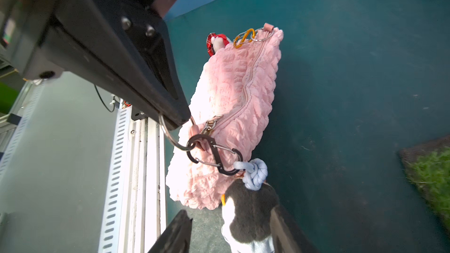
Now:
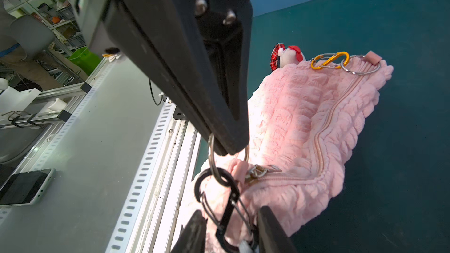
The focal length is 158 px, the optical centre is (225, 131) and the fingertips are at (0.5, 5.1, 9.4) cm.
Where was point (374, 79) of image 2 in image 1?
[271, 40]
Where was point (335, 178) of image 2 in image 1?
[255, 105]
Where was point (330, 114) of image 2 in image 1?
[251, 72]
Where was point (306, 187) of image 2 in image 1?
[239, 116]
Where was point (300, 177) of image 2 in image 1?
[234, 113]
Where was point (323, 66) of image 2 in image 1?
[242, 43]
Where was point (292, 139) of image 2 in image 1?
[233, 100]
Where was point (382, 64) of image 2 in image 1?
[275, 29]
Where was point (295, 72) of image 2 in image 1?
[224, 54]
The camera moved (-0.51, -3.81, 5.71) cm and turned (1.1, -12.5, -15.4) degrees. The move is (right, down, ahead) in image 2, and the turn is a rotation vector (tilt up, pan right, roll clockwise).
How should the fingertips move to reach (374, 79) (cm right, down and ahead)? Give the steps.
Match in image 1: (271, 40)
Lens distortion: small, but non-square pixels can throw off triangulation
Estimated depth ≈ 18.6 cm
Right of the camera ≈ 17.5 cm
Down from the camera ≈ -5.7 cm
Offset = (right, down, depth) − fingertips = (17.5, -5.7, 18.6) − (0.5, 5.1, 9.4) = (17.0, -10.8, 9.2) cm
Between the fingers? no
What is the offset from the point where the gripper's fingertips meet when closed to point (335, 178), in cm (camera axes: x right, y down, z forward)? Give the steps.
Match in image 1: (255, 105)
Lens distortion: small, but non-square pixels can throw off triangulation
Estimated depth ≈ 13.2 cm
Right of the camera ≈ 9.2 cm
Down from the camera ≈ 3.7 cm
Offset = (right, down, depth) − fingertips = (9.2, 3.7, 13.2) − (0.5, 5.1, 9.4) = (8.7, -1.4, 3.8) cm
Between the fingers? no
